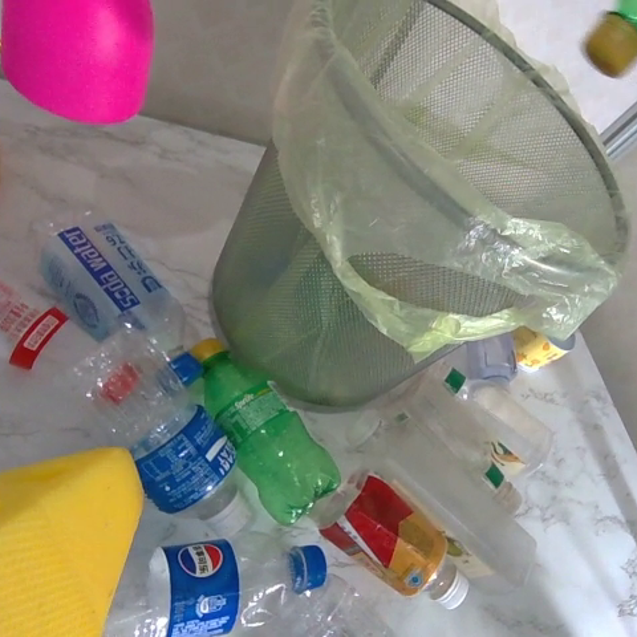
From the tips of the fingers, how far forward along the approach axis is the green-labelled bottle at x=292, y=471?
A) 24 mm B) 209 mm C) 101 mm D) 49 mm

B) 209 mm

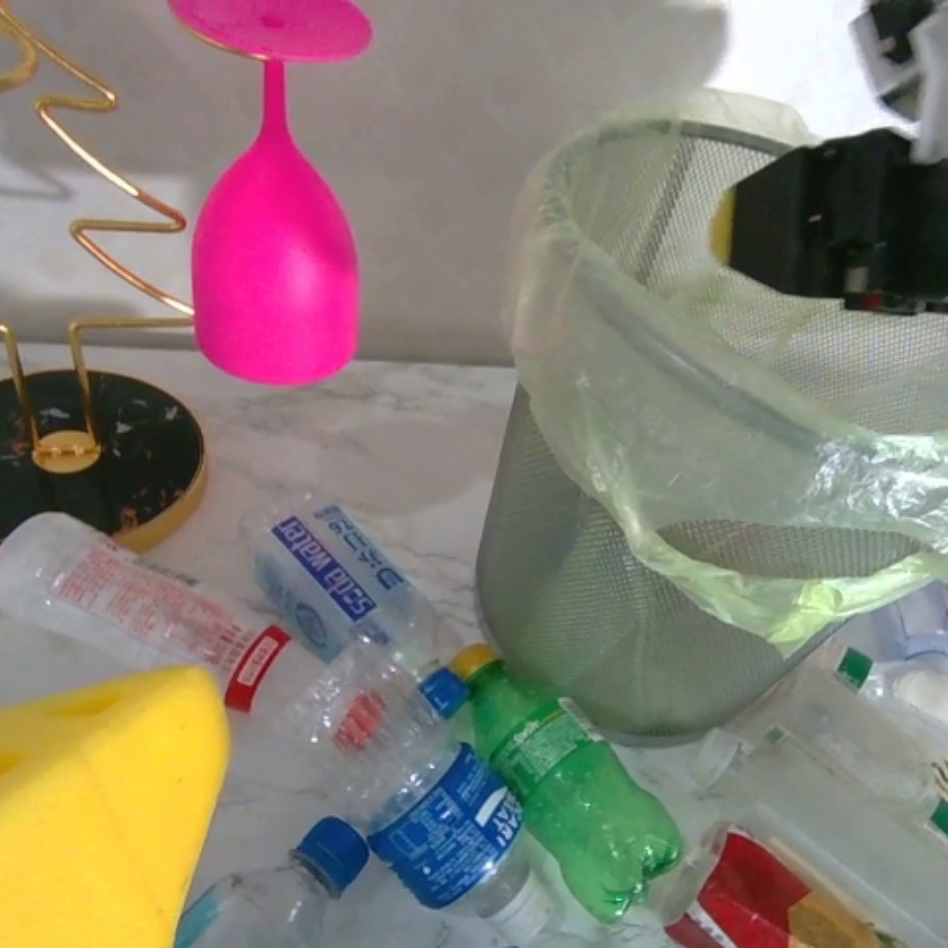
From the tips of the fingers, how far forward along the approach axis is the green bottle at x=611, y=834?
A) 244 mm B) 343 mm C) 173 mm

C) 173 mm

